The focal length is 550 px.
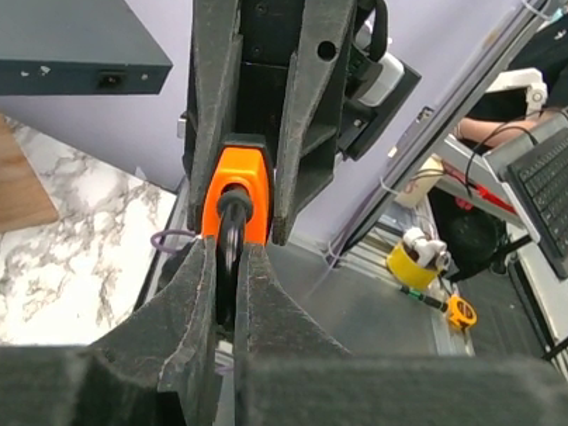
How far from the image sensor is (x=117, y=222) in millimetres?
812

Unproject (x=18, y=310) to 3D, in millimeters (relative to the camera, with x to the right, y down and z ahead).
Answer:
(-314, 115, 639)

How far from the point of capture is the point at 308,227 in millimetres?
987

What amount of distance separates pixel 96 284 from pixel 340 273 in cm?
44.3

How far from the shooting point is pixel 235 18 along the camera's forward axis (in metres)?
0.223

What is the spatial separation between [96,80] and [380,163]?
50.9cm

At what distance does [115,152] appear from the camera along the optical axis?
0.917m

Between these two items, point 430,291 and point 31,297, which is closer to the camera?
point 31,297

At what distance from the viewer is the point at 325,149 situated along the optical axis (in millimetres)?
253

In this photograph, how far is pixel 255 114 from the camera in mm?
254

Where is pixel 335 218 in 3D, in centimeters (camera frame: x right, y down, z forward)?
(8.8, 0.9, 97.2)

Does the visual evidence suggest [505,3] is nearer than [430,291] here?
Yes

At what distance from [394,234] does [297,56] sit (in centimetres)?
98.4

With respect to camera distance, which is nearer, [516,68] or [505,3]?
[505,3]

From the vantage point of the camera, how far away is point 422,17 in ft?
2.468

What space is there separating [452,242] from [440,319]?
0.757m

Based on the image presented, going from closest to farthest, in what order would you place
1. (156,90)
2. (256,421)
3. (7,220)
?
(256,421) < (156,90) < (7,220)

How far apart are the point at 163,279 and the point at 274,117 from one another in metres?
0.565

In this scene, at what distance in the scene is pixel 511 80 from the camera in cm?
141.6

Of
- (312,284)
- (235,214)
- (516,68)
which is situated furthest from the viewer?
(516,68)

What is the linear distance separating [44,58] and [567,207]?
2.115 ft

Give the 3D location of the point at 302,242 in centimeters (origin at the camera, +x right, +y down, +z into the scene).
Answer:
(3.3, 5.2, 99.0)

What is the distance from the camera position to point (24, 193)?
747mm
